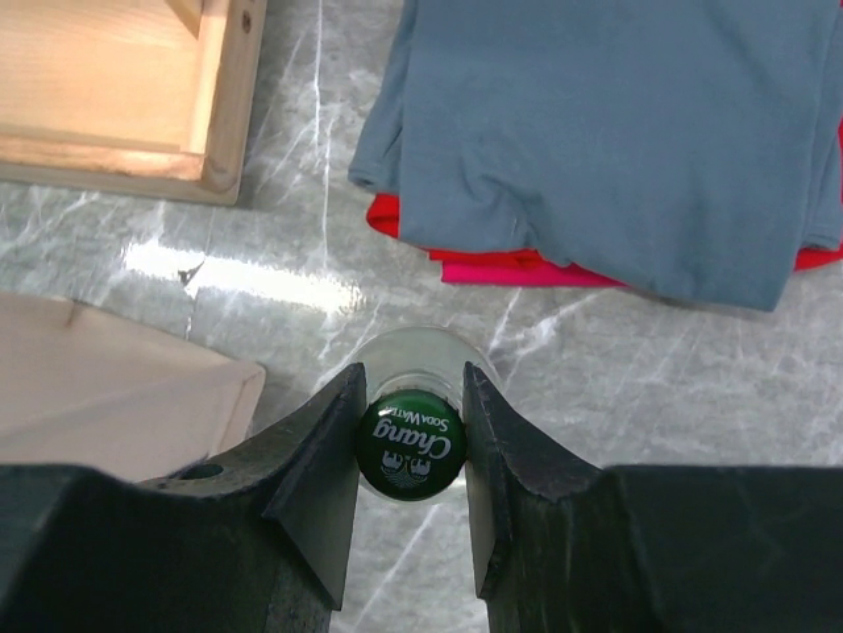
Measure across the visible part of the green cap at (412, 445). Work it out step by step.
Real size ~ 1.9 cm
Edge pixels: (357, 445), (466, 445)
Size in the image = 466 - 357 = 109 px
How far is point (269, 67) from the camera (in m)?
0.346
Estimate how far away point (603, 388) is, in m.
0.336
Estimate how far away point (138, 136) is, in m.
0.338
